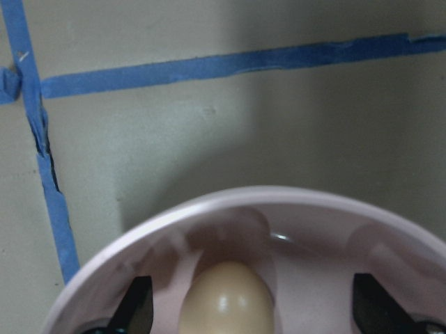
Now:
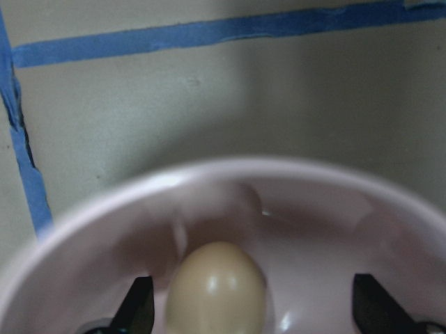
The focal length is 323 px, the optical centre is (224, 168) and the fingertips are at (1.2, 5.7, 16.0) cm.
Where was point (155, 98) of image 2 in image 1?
[173, 126]
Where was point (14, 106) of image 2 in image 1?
[42, 133]
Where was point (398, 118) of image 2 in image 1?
[405, 144]
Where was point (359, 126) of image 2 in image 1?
[367, 152]
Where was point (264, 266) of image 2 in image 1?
[272, 284]
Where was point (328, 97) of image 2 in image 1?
[337, 123]
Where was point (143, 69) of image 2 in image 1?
[163, 99]
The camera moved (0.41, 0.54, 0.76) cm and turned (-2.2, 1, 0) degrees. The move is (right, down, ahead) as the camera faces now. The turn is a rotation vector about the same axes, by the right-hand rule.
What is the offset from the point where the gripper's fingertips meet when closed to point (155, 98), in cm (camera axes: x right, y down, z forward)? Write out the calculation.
In image 1: (173, 126)
Lens distortion: small
Without the rotation = (173, 126) rotated by (2.2, -1, 0) degrees = (167, 113)
Disparity in y = 113 - 98 = 15 px
Pixels from centre = 113 - 168 = -55 px
Depth = (focal length * move down - pixels from centre * move ahead) / disparity = (323 * 0.54 - (-55) * 0.76) / 15 = (174.42 - (-41.8)) / 15 = 216.22 / 15 = 14.4 cm
Right of the camera = (x - centre x) * depth / focal length = (155 - 224) * 14.4 / 323 = -3.1 cm
Down from the camera = (y - centre y) * depth / focal length = (98 - 168) * 14.4 / 323 = -3.1 cm
From the fingertips = (right, down, depth) - fingertips = (-3.1, -3.1, 14.4) - (1.2, 5.7, 16.0) = (-4.3, -8.8, -1.6) cm
Would closing now pinch that exact spot? no
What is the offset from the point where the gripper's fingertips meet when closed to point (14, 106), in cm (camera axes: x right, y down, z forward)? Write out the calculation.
In image 1: (42, 133)
Lens distortion: small
Without the rotation = (42, 133) rotated by (2.2, -1, 0) degrees = (34, 120)
Disparity in x = 34 - 14 = 20 px
Pixels from centre = 34 - 224 = -190 px
Depth = (focal length * move right - pixels from centre * move ahead) / disparity = (323 * 0.41 - (-190) * 0.76) / 20 = (132.43 - (-144.4)) / 20 = 276.83 / 20 = 13.8 cm
Right of the camera = (x - centre x) * depth / focal length = (14 - 224) * 13.8 / 323 = -9.0 cm
Down from the camera = (y - centre y) * depth / focal length = (106 - 168) * 13.8 / 323 = -2.6 cm
From the fingertips = (right, down, depth) - fingertips = (-9.0, -2.6, 13.8) - (1.2, 5.7, 16.0) = (-10.2, -8.3, -2.2) cm
Would closing now pinch that exact spot? no
